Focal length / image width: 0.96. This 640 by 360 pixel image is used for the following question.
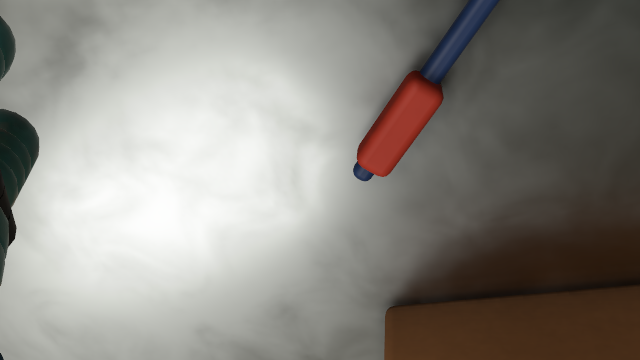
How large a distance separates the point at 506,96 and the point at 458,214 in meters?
0.066

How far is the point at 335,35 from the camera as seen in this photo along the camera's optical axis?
269mm

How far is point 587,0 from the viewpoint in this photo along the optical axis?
25.0cm

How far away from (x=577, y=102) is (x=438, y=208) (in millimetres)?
81

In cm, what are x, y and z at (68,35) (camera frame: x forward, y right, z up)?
(28.1, -11.5, 6.6)

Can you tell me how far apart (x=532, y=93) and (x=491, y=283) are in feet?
0.356

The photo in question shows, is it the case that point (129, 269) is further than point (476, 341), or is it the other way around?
point (129, 269)

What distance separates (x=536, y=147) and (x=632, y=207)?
2.30 inches

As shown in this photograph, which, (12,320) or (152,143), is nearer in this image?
(152,143)

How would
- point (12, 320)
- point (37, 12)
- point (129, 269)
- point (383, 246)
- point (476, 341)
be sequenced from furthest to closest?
1. point (12, 320)
2. point (129, 269)
3. point (383, 246)
4. point (476, 341)
5. point (37, 12)

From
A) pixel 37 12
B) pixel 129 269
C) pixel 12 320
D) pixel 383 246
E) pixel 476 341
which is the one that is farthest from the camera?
pixel 12 320

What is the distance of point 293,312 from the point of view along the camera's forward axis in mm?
352

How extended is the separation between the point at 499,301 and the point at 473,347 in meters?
0.035

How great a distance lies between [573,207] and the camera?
299mm

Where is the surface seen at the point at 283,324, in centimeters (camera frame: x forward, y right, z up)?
(35.8, -2.1, -8.4)

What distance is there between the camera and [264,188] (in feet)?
1.024

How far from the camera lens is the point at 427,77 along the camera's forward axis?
264 millimetres

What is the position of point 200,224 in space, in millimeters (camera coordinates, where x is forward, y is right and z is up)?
(328, -64, -24)

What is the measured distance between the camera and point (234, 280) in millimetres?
345

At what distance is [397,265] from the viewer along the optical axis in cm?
32.8

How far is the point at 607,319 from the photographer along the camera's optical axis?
0.297 metres

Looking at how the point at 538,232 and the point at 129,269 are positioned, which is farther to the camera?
the point at 129,269

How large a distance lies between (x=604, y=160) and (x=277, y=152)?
0.504 feet
